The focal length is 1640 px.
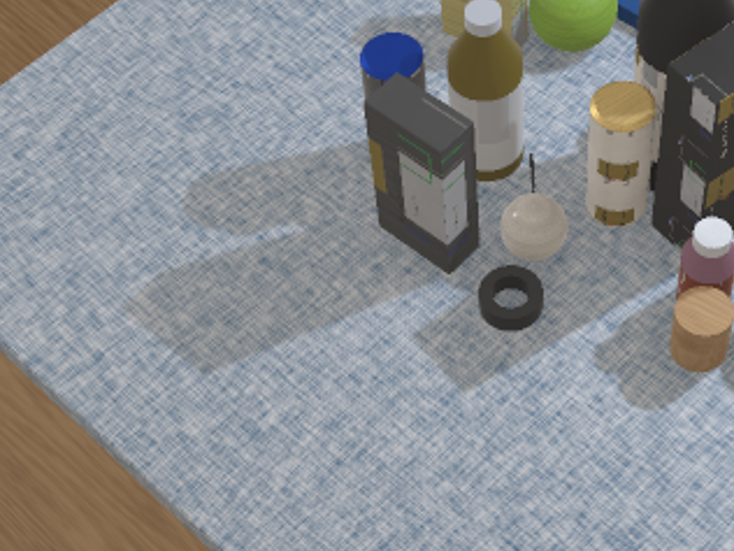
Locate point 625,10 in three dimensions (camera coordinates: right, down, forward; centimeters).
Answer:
(24.0, -24.4, 152.7)

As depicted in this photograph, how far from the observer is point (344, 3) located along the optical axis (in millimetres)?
1586

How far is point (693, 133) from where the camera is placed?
1.263 metres

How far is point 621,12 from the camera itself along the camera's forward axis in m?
1.535

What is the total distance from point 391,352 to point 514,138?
0.219 m

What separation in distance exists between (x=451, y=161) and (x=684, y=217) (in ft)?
0.687

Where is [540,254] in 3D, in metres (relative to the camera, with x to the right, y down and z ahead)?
(0.144, -0.017, 1.364)

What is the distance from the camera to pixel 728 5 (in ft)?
4.167

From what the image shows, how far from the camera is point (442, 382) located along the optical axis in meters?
1.333

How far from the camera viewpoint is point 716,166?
1281 mm

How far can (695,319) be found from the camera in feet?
4.207

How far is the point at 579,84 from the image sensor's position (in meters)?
1.503
